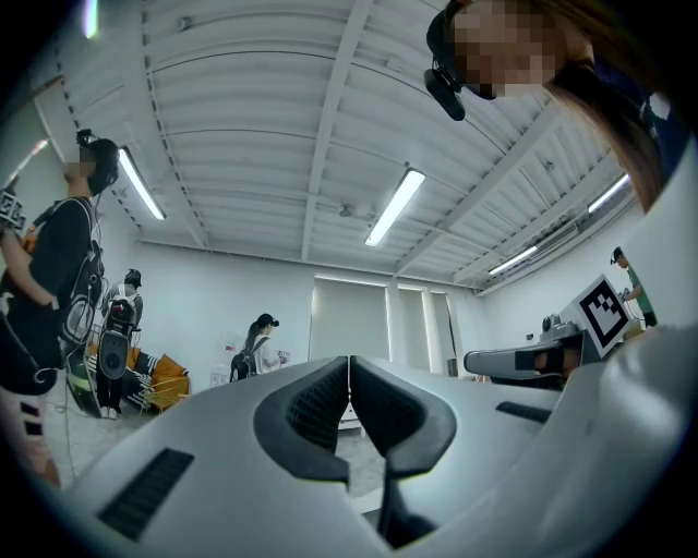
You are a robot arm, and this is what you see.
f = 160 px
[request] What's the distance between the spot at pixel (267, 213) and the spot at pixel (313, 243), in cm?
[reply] 104.9 cm
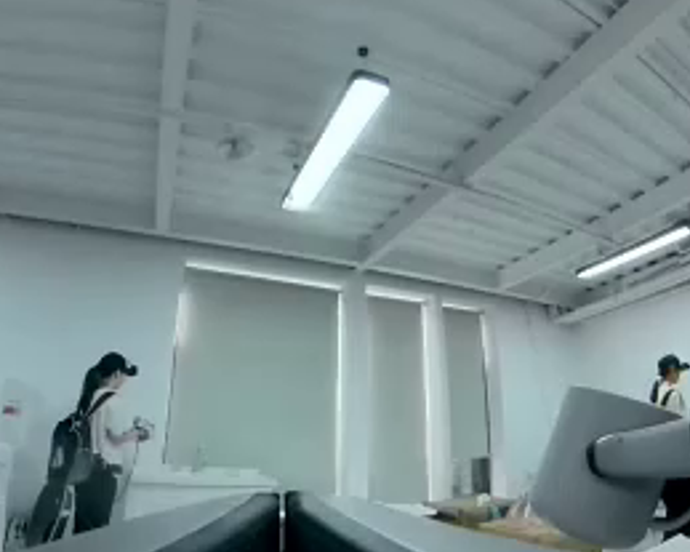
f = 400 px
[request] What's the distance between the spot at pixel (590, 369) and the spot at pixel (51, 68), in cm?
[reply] 702.6 cm
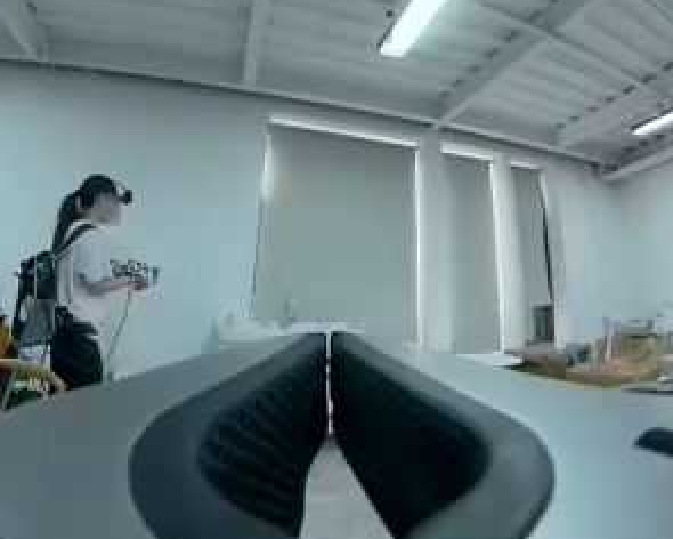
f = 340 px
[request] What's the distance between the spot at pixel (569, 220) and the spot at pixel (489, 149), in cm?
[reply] 161.4 cm
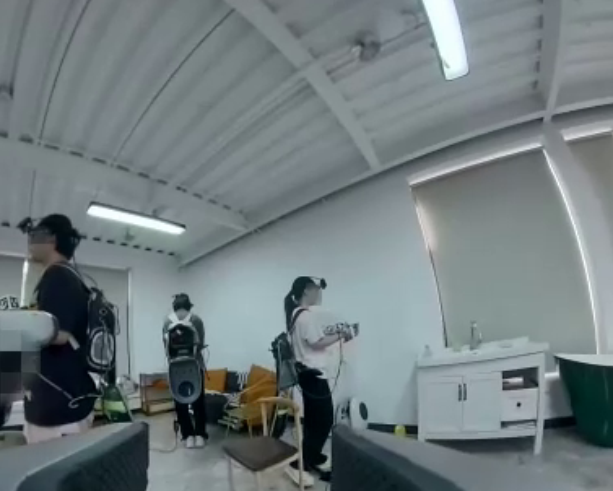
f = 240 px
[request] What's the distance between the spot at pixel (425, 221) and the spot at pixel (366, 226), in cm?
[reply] 70.0 cm
